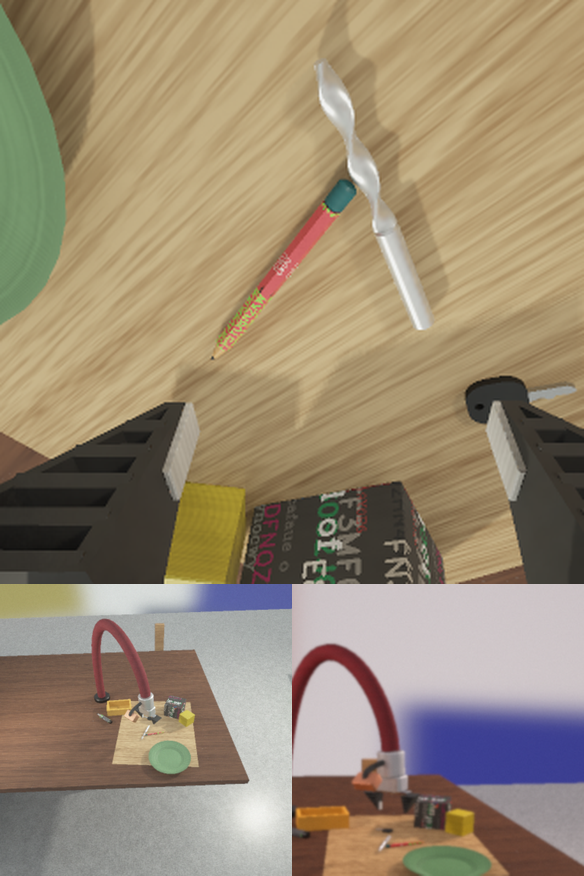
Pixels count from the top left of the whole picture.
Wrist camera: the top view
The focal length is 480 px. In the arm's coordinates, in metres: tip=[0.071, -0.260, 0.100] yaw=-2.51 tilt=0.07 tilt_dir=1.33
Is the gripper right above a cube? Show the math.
Cube: pixel (205, 544)
Where the gripper would land: (350, 239)
Gap right in the picture ≈ -0.073 m
Gap up in the picture ≈ -0.159 m
Picture right, in the arm's axes = (cos(yaw), sin(yaw)) = (cos(-2.51), sin(-2.51)) = (-0.807, -0.590)
Picture up, in the arm's axes = (-sin(yaw), cos(yaw)) = (0.590, -0.807)
Move = gap right · picture right + gap up · picture up = -0.073 · (-0.807, -0.590) + (-0.159) · (0.590, -0.807) = (-0.035, 0.171) m
New position = tip + move = (0.071, -0.260) + (-0.035, 0.171) = (0.036, -0.089) m
Distance to move = √((-0.035)² + 0.171²) = 0.175 m
Lined up (within 0.02 m)? 0.175 ≥ 0.02, so no
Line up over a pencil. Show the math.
Pencil: pixel (286, 263)
Where the gripper would land: (350, 239)
Gap right in the picture ≈ -0.023 m
Gap up in the picture ≈ -0.006 m
Picture right, in the arm's axes = (cos(yaw), sin(yaw)) = (cos(-2.51), sin(-2.51)) = (-0.807, -0.590)
Picture up, in the arm's axes = (-sin(yaw), cos(yaw)) = (0.590, -0.807)
Move = gap right · picture right + gap up · picture up = -0.023 · (-0.807, -0.590) + (-0.006) · (0.590, -0.807) = (0.015, 0.018) m
New position = tip + move = (0.071, -0.260) + (0.015, 0.018) = (0.086, -0.242) m
Distance to move = √(0.015² + 0.018²) = 0.023 m
Lined up before the move (within 0.02 m)? 0.023 ≥ 0.02, so no
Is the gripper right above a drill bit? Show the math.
Drill bit: pixel (369, 182)
Where the gripper would land: (350, 239)
Gap right in the picture ≈ 0.006 m
Gap up in the picture ≈ 0.024 m
Picture right, in the arm's axes = (cos(yaw), sin(yaw)) = (cos(-2.51), sin(-2.51)) = (-0.807, -0.590)
Picture up, in the arm's axes = (-sin(yaw), cos(yaw)) = (0.590, -0.807)
Move = gap right · picture right + gap up · picture up = 0.006 · (-0.807, -0.590) + 0.024 · (0.590, -0.807) = (0.009, -0.023) m
New position = tip + move = (0.071, -0.260) + (0.009, -0.023) = (0.080, -0.283) m
Distance to move = √(0.009² + (-0.023)²) = 0.025 m
Lined up (within 0.02 m)? 0.025 ≥ 0.02, so no
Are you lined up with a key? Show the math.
Key: pixel (506, 390)
Where the gripper would land: (350, 239)
Gap right in the picture ≈ 0.068 m
Gap up in the picture ≈ -0.071 m
Picture right, in the arm's axes = (cos(yaw), sin(yaw)) = (cos(-2.51), sin(-2.51)) = (-0.807, -0.590)
Picture up, in the arm's axes = (-sin(yaw), cos(yaw)) = (0.590, -0.807)
Move = gap right · picture right + gap up · picture up = 0.068 · (-0.807, -0.590) + (-0.071) · (0.590, -0.807) = (-0.097, 0.017) m
New position = tip + move = (0.071, -0.260) + (-0.097, 0.017) = (-0.026, -0.243) m
Distance to move = √((-0.097)² + 0.017²) = 0.098 m
Lined up (within 0.02 m)? 0.098 ≥ 0.02, so no
